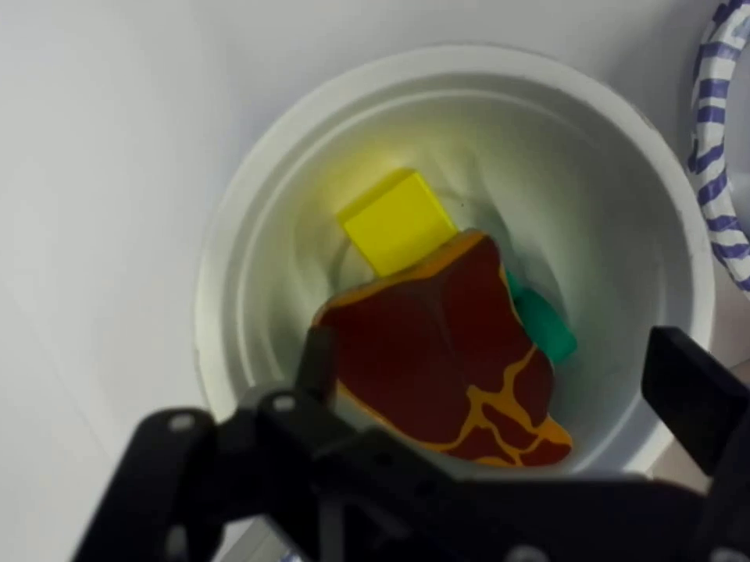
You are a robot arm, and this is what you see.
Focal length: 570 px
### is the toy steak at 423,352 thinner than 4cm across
No

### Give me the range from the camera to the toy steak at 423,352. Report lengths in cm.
The toy steak at 423,352 sits about 17.9cm away.

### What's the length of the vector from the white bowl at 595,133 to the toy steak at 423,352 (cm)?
Around 8.4cm.

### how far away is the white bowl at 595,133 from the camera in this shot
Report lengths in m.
It's roughly 0.170m from the lens.

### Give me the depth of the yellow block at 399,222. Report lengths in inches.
It's about 7.5in away.

